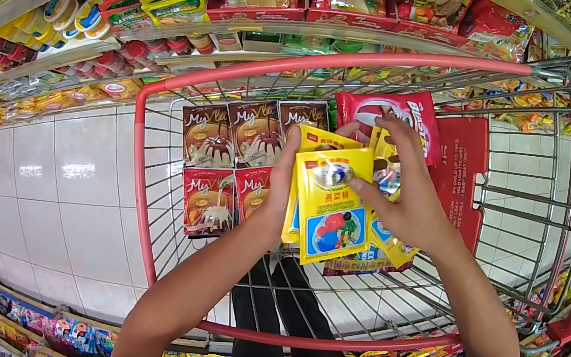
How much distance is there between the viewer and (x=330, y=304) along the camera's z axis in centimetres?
120.7

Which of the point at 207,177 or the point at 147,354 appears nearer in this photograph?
the point at 147,354

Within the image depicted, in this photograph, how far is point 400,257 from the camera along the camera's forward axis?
18.39 inches

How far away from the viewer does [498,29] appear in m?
0.280

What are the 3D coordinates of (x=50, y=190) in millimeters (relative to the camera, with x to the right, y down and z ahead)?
(-1267, 77, 1049)

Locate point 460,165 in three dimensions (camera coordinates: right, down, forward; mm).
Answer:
(307, -21, 404)

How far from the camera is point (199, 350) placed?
1003mm

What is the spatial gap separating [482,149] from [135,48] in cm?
67.9

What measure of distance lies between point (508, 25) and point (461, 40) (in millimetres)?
94

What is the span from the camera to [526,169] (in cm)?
124.9

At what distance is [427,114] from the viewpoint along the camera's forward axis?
460 millimetres

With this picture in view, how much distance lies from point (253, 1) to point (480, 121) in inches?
15.95

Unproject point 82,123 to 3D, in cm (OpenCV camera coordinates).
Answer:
(-93.8, -24.6, 97.4)

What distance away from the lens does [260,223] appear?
12.36 inches

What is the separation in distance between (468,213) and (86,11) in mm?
704

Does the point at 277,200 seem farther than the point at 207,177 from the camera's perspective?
No

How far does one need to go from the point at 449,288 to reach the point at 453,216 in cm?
20.1

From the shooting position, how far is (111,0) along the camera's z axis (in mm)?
261

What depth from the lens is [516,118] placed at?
2.953ft

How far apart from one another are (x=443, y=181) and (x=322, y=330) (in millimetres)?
583
